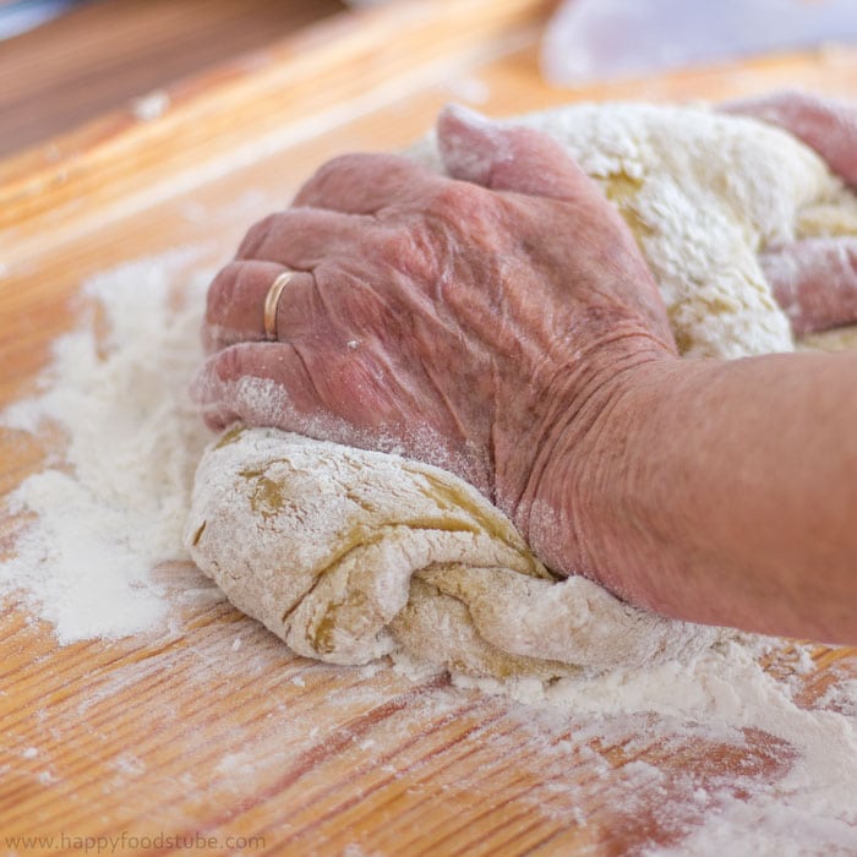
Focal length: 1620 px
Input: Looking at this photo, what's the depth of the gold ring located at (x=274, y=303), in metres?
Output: approx. 0.456 metres
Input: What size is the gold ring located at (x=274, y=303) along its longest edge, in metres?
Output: approx. 0.019 metres
